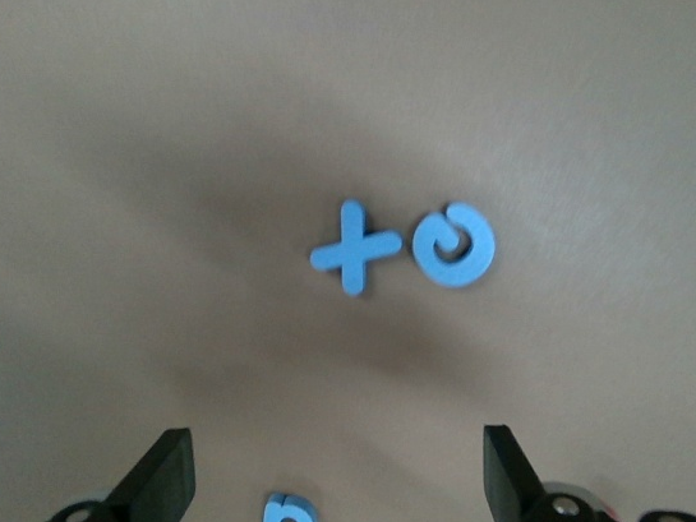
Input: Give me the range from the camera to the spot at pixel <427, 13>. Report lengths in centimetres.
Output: 19.1 centimetres
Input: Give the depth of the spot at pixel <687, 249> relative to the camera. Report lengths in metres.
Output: 0.190 metres
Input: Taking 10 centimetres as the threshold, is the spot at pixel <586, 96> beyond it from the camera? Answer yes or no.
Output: Yes
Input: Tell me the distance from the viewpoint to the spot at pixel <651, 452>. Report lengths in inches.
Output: 8.0 inches
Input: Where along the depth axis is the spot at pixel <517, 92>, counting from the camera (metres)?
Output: 0.190 metres
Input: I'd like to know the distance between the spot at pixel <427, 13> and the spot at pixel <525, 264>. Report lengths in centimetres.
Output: 10.8 centimetres
